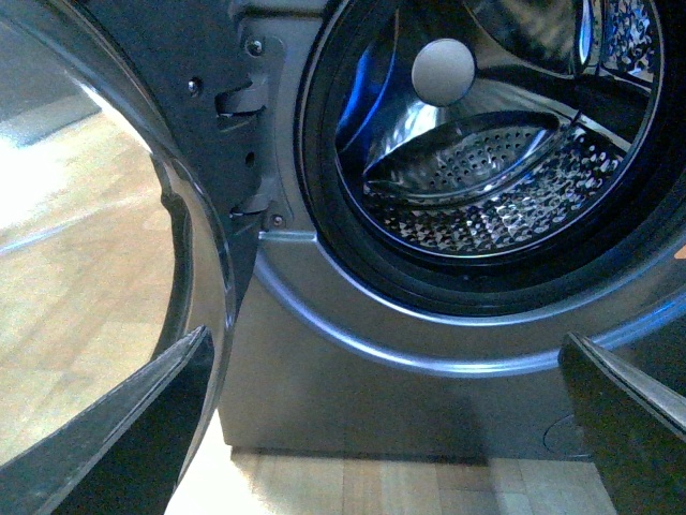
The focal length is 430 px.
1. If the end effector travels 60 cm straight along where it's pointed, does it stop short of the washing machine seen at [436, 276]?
no
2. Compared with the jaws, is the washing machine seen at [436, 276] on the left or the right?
Right, I think.
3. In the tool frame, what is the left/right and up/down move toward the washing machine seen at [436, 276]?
Move 10.2 cm right and 20.0 cm down.
